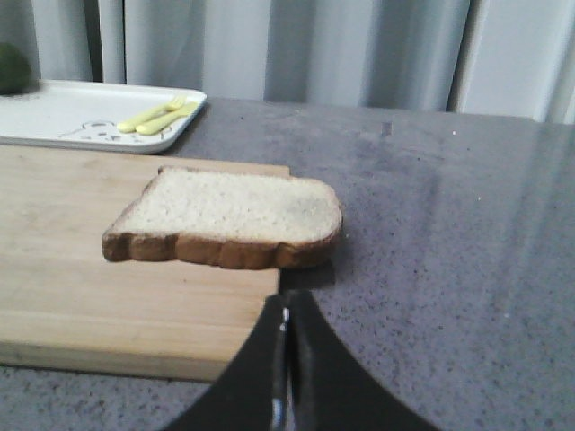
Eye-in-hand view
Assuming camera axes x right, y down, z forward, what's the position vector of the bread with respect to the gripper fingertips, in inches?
(-1.5, -0.9, 6.3)
